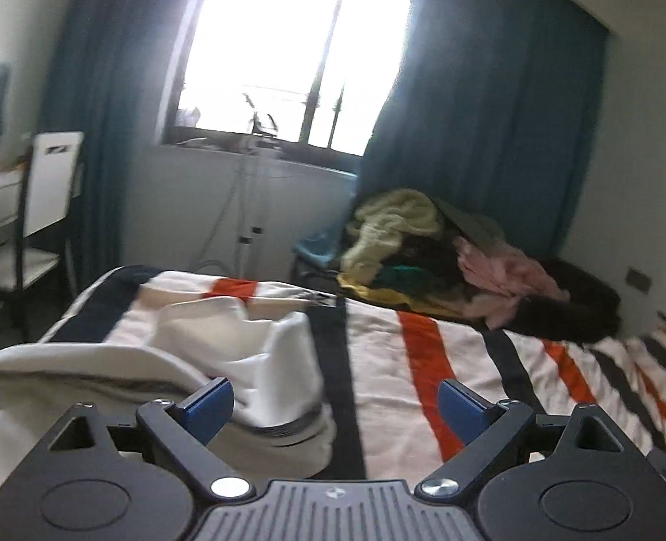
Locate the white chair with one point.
45,203
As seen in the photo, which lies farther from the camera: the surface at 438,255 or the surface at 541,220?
The surface at 541,220
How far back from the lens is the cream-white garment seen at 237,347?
0.49 m
